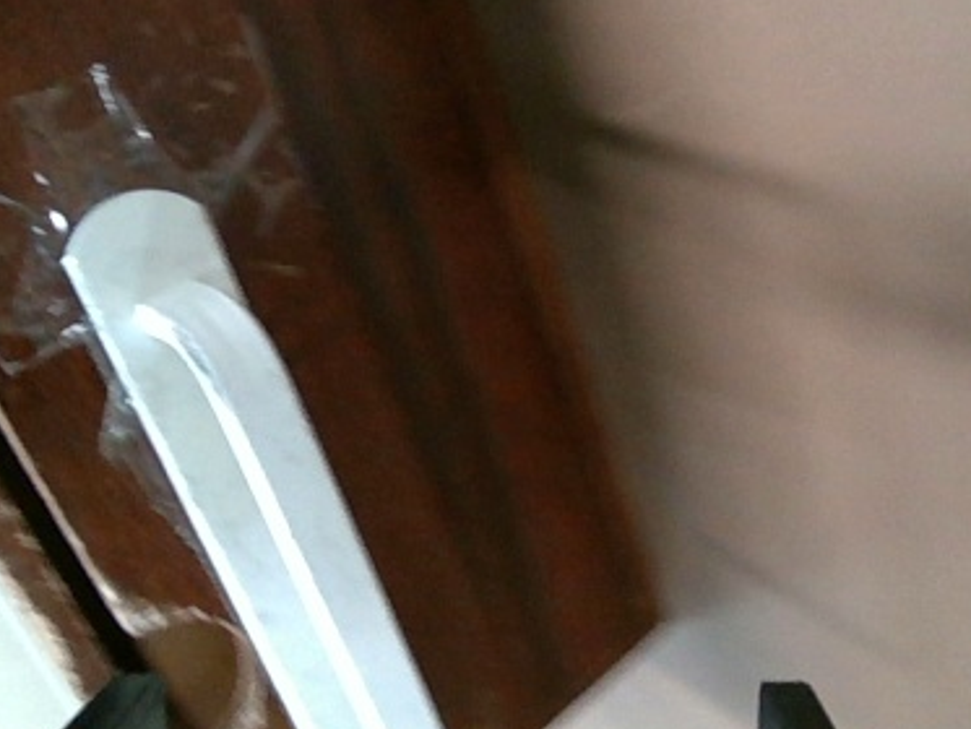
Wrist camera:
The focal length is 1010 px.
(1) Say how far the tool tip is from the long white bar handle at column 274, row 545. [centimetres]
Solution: Roughly 10.6 cm.
